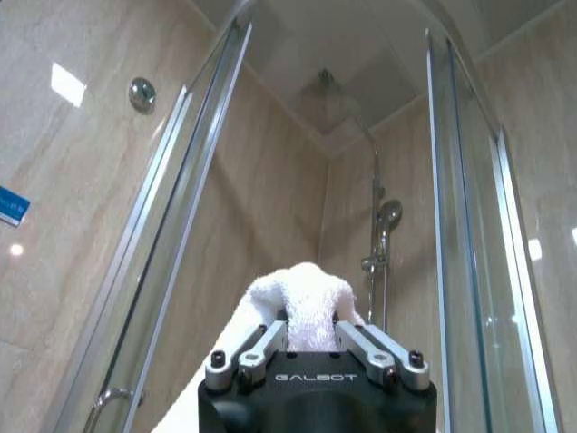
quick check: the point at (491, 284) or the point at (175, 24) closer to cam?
The point at (491, 284).

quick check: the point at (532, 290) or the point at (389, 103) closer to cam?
The point at (532, 290).

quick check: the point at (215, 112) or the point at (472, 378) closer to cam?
The point at (472, 378).

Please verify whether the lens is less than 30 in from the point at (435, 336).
No.

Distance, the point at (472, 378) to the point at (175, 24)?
56.2 in.

